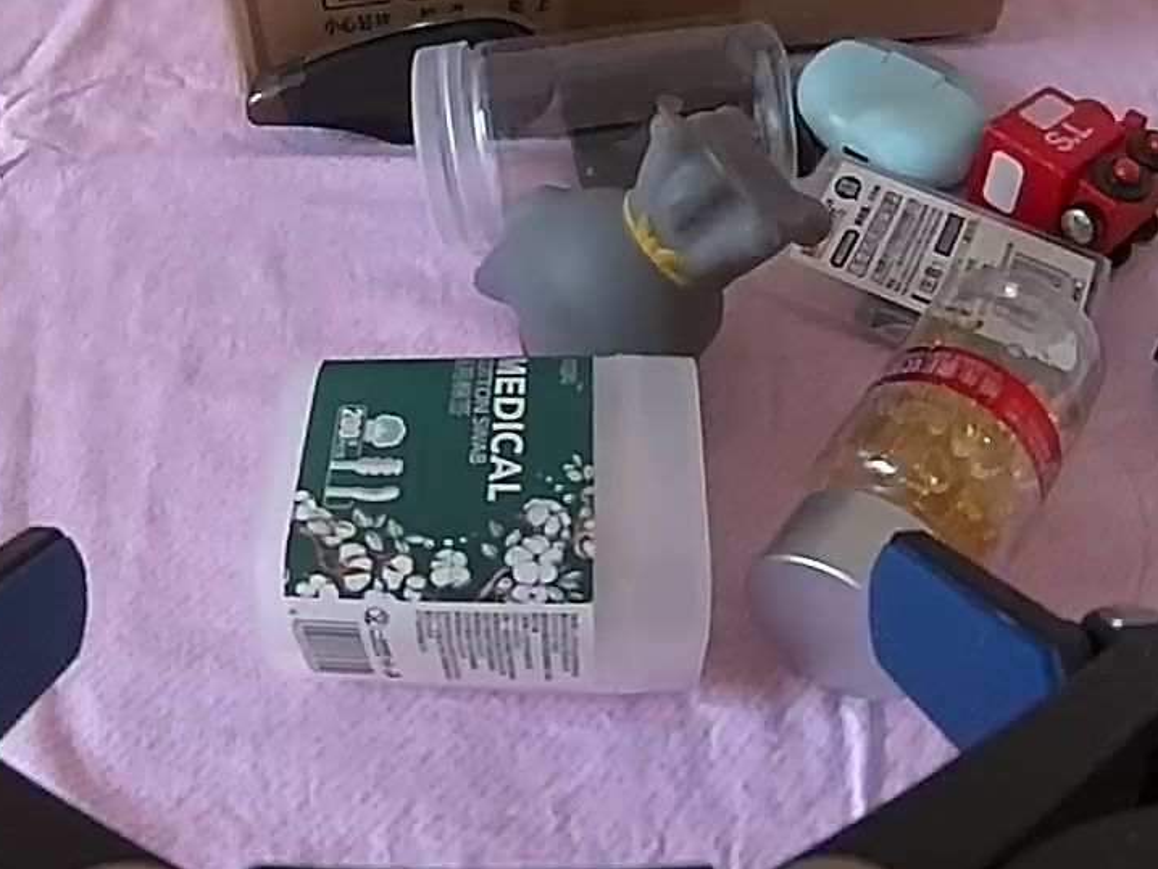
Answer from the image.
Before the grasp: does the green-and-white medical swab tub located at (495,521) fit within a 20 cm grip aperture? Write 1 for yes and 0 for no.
1

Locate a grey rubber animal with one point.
(641,255)

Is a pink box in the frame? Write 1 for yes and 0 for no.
0

